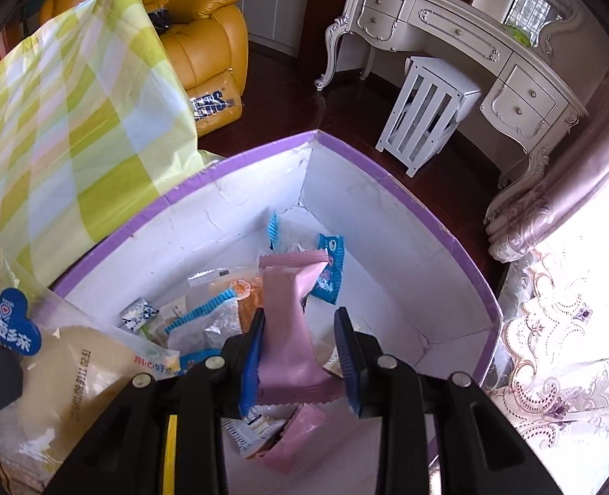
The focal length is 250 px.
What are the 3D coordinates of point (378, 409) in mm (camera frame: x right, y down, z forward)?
(23, 49, 62)

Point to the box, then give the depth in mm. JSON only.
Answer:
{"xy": [385, 177], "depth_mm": 197}

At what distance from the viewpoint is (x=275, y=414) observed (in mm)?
189

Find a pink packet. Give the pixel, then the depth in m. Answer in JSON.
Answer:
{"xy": [291, 312], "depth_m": 0.099}

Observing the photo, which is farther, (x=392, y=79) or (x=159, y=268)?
(x=392, y=79)

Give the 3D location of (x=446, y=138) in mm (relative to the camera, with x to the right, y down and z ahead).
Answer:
(682, -527, 983)

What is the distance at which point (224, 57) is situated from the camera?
708 mm

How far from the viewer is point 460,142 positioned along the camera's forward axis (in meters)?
1.207

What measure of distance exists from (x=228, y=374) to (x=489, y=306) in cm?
19.8

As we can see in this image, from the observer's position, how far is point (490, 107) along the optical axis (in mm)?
657

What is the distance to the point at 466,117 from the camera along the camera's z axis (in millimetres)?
1096

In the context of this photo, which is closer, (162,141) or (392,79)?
(162,141)

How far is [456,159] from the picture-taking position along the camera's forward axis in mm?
1179

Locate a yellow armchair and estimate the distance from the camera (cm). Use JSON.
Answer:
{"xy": [206, 47], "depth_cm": 63.0}

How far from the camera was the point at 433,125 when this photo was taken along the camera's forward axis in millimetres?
822

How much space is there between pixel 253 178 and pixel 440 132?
0.884 m

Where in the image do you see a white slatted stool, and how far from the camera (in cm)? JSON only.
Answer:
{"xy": [425, 104], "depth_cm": 74.8}

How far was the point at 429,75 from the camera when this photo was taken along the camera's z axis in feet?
2.107

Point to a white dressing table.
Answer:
(466, 39)

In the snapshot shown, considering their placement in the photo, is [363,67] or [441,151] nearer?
[441,151]

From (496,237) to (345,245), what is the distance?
939 millimetres

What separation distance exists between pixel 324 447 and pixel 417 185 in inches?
41.61
